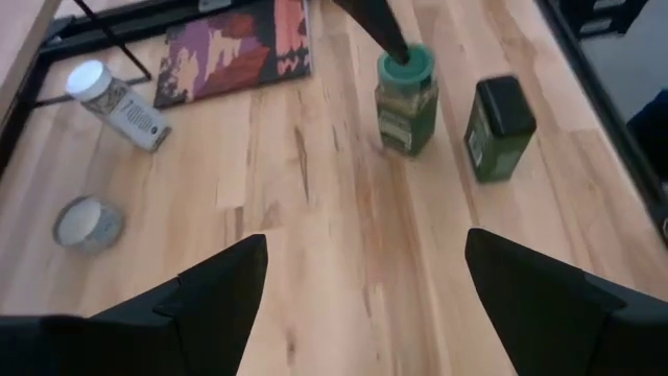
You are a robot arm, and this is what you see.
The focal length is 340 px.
With x increasing rightward in the image, would sorting the list [the black lid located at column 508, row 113, the green bottle located at column 407, row 90] by descending x leave it unchanged?
Answer:
yes
Which side of the green bottle located at column 407, row 90 is the inner side, facing the white-lidded jar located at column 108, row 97, in the image, right or left?
Answer:
left
From the camera's view, which way should the black lid be slid if it is meant to get closer to the white-lidded jar sideways: left or right?
Answer:
left
